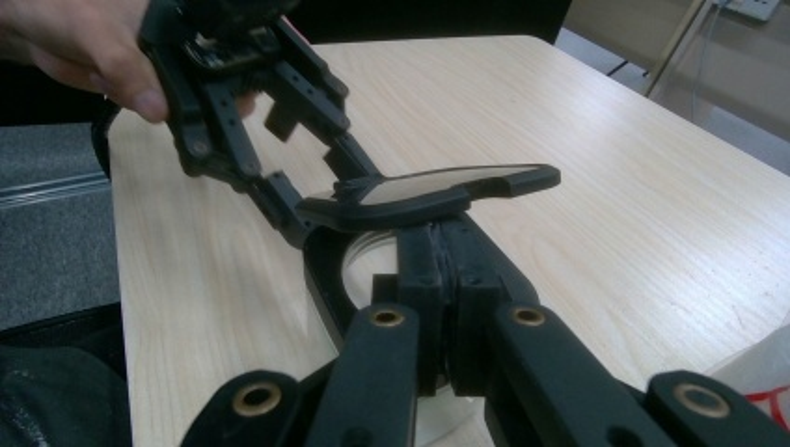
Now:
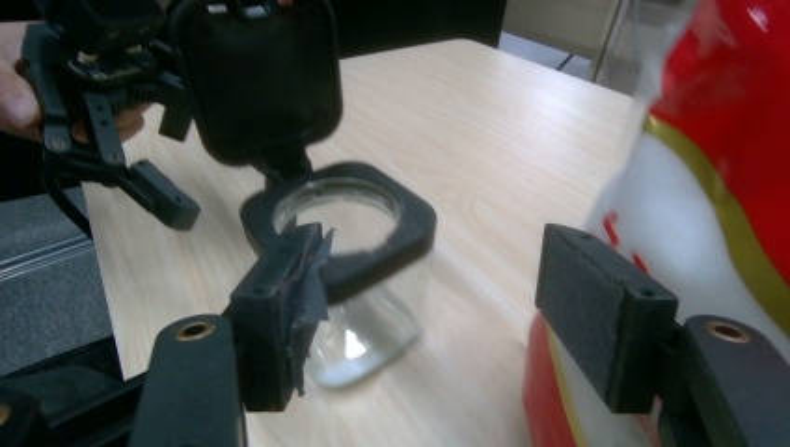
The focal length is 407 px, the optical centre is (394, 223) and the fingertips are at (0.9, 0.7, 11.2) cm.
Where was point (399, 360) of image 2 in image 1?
[445, 435]
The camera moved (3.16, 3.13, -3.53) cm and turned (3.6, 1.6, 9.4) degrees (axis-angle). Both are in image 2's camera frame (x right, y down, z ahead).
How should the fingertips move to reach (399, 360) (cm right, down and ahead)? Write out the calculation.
Same point in image 1: (445, 435)
Lens distortion: small
Without the rotation = (445, 435) rotated by (-3.6, -1.6, -9.4) degrees = (472, 457)
Shift in y = 457 - 360 = 97 px
Pixels from centre = 457 - 223 = 234 px
Depth = (focal length × move down - pixels from centre × move ahead) / shift = (407 × 3.13 - 234 × (-3.53)) / 97 = (1273.91 - (-826.02)) / 97 = 2099.93 / 97 = 21.6 cm
Right of the camera = (x - centre x) × depth / focal length = (399 - 394) × 21.6 / 407 = 0.3 cm
Down from the camera = (y - centre y) × depth / focal length = (360 - 223) × 21.6 / 407 = 7.3 cm
Offset = (right, down, depth) - fingertips = (0.3, 7.3, 21.6) - (0.9, 0.7, 11.2) = (-0.6, 6.6, 10.4) cm
If I closed now, would that point be between the fingertips? no
